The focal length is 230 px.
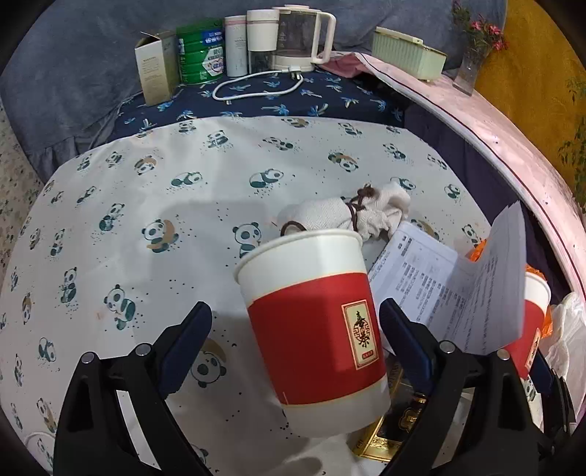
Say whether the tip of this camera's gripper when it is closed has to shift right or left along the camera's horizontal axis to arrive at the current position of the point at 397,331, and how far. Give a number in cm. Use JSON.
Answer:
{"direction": "right", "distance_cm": 4.6}

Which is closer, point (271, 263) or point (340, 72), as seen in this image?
point (271, 263)

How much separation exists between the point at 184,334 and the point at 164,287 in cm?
7.1

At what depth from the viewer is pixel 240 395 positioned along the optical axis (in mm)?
104

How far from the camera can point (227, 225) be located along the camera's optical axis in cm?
17.2

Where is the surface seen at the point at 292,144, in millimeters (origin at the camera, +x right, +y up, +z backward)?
(-1, 109, -248)

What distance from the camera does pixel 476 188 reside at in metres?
0.422

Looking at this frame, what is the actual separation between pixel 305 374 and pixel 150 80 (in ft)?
1.895

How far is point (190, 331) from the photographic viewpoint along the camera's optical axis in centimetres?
8.6

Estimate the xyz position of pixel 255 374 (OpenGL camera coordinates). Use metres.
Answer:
(-0.022, -0.079, -0.113)

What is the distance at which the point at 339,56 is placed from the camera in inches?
18.85

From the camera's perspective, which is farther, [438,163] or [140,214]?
[438,163]

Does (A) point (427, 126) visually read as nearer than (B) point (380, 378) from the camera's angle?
No

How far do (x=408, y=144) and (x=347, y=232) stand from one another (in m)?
0.274

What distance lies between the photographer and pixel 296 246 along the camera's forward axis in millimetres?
91

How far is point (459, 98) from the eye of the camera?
1.467 feet

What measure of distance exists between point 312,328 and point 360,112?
0.466 m

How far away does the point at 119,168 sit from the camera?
8.18 inches

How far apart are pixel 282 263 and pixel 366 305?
0.039 meters

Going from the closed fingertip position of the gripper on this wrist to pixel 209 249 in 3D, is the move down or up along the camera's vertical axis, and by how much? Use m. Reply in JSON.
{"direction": "up", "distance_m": 0.026}

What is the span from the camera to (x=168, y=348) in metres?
0.070

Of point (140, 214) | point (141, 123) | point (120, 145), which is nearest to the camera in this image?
point (140, 214)

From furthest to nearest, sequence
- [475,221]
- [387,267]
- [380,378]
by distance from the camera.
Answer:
[475,221] > [387,267] > [380,378]

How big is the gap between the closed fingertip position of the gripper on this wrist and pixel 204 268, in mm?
66

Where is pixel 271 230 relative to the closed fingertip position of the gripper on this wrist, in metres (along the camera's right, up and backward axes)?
(-0.017, 0.040, -0.042)

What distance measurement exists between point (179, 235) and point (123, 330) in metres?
0.086

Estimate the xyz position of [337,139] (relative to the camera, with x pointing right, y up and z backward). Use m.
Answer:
(0.055, 0.124, -0.264)
